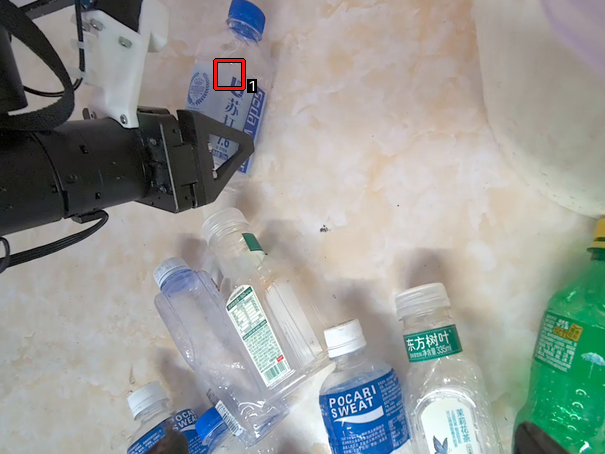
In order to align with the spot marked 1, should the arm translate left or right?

Left.

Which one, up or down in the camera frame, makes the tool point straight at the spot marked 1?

Up.

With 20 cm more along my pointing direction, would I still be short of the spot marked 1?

Yes.

